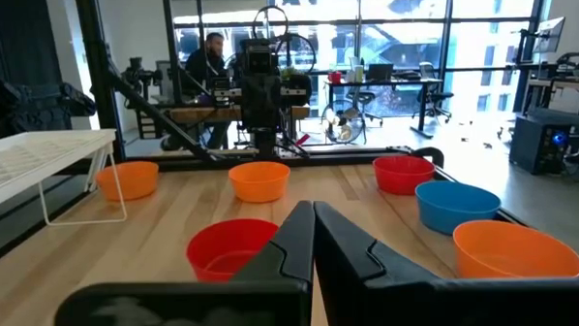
**Question:** In this photo, does point 364,125 lie less than 2000 mm from the point the shot was taken from?
**Answer:** No.

**Question:** What's the distance between point 426,184 and point 17,57? Reply in plain English.
**Answer:** A string stretched from point 426,184 to point 17,57 would measure 4230 mm.

**Question:** How far does point 150,179 lie from the point of view of this shot? Reply in plain English.
**Answer:** From where the picture was taken, point 150,179 is about 631 mm away.

**Question:** camera to point 426,184 distance pls
Reply in plain English.
**Answer:** In camera coordinates, point 426,184 has a depth of 531 mm.

**Question:** How much distance separates the camera from point 263,103? Reply in plain English.
**Answer:** The distance from the camera to point 263,103 is 600 mm.

